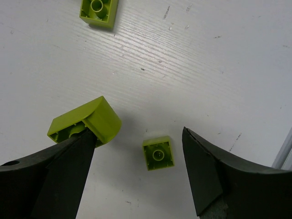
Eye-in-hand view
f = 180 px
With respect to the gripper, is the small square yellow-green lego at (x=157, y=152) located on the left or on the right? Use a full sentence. Relative to the gripper, the small square yellow-green lego at (x=157, y=152) is on the right.
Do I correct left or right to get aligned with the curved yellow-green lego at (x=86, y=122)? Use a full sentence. To line up with the curved yellow-green lego at (x=86, y=122), the gripper must shift left.
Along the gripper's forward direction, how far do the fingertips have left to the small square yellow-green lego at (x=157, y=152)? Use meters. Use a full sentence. The small square yellow-green lego at (x=157, y=152) lies ahead of the gripper tips, along the gripper axis, by 0.013 m.
